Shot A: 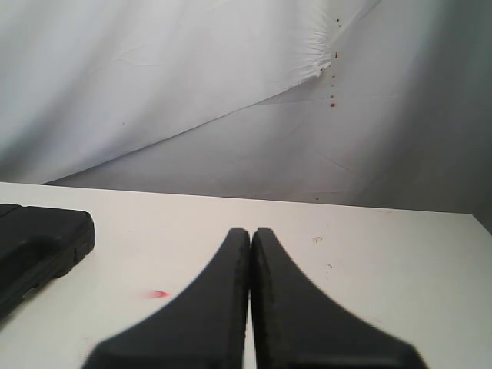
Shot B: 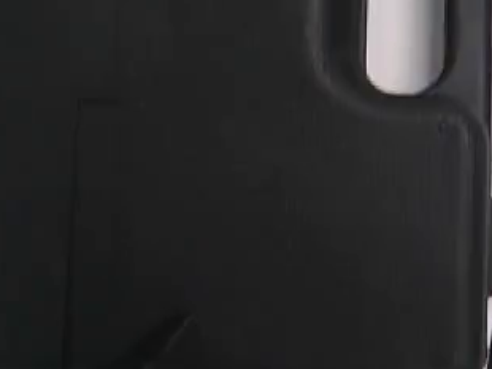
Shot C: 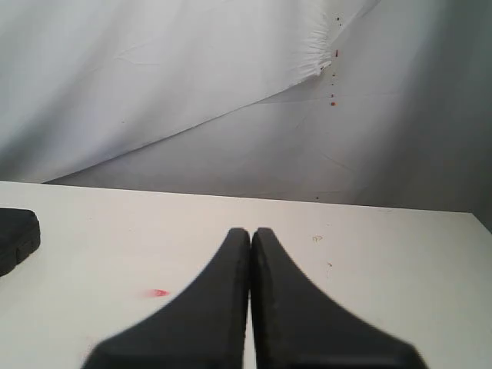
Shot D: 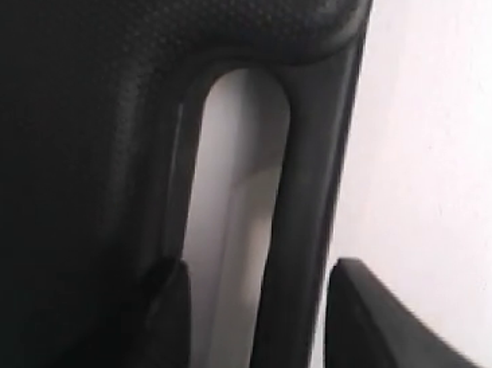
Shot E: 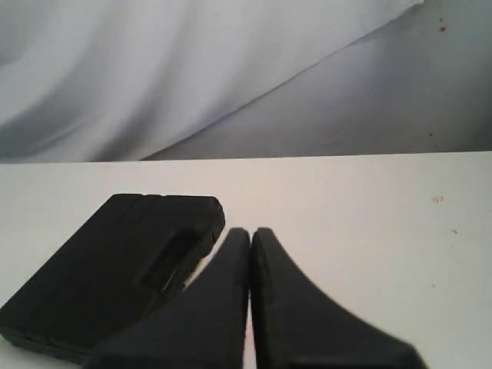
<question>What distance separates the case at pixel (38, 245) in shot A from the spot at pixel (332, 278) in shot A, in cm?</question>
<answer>approx. 37.3 centimetres</answer>
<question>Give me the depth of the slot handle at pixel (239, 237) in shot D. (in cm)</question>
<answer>approx. 19.1 centimetres</answer>
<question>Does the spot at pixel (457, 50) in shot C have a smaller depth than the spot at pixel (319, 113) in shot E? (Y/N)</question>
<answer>Y</answer>
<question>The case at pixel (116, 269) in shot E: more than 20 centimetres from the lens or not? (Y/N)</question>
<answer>Y</answer>
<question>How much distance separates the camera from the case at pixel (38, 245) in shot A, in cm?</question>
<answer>approx. 47.3 centimetres</answer>
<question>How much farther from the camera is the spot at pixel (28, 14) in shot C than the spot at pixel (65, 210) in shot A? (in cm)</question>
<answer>33.1 centimetres</answer>
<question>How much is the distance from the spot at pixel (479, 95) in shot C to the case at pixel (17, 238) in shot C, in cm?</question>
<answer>approx. 90.8 centimetres</answer>
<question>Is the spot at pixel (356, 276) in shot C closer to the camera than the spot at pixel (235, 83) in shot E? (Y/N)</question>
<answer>Y</answer>
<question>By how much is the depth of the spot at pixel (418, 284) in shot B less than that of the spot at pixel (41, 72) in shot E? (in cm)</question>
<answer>85.3 centimetres</answer>
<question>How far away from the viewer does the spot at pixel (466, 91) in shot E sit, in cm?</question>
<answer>approx. 83.1 centimetres</answer>
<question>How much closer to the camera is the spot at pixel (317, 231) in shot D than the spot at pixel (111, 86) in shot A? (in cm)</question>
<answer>76.6 centimetres</answer>
